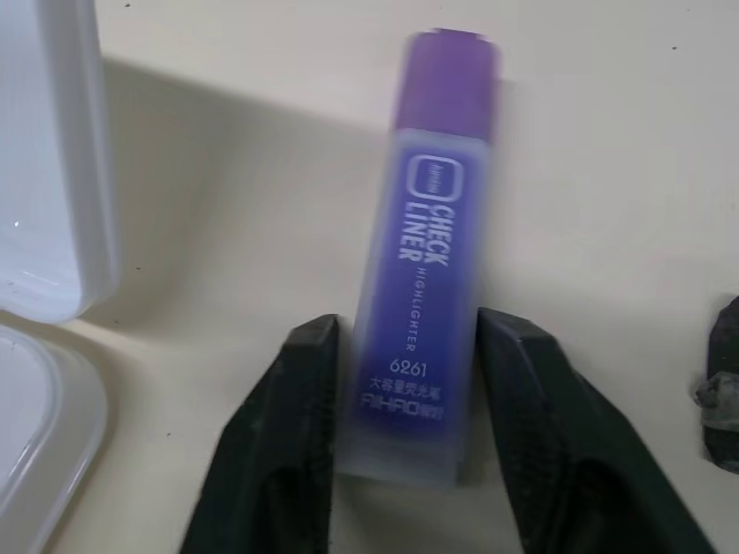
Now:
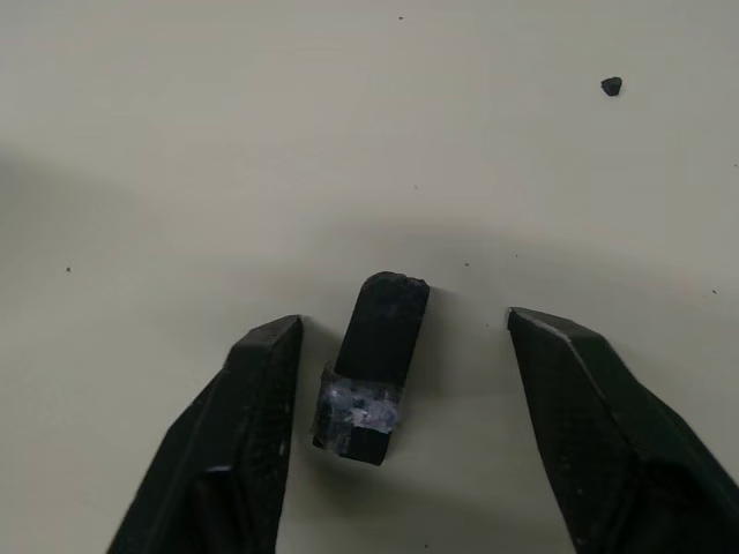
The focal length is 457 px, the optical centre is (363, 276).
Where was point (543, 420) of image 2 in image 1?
on the gripper
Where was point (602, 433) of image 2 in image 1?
on the gripper
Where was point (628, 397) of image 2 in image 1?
on the gripper
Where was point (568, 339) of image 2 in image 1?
on the gripper
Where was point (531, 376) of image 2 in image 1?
on the gripper
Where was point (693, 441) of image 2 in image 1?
on the gripper
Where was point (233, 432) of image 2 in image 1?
on the gripper
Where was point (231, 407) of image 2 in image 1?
on the gripper
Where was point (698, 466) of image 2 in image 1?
on the gripper
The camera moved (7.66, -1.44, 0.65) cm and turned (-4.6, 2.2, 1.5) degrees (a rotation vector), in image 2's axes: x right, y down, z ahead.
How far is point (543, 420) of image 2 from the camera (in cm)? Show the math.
In image 1: it moves with the camera, so can't triangulate
Depth by eye ≈ 8.4 cm
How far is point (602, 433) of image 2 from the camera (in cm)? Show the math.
In image 1: it moves with the camera, so can't triangulate
Depth by eye ≈ 6.5 cm
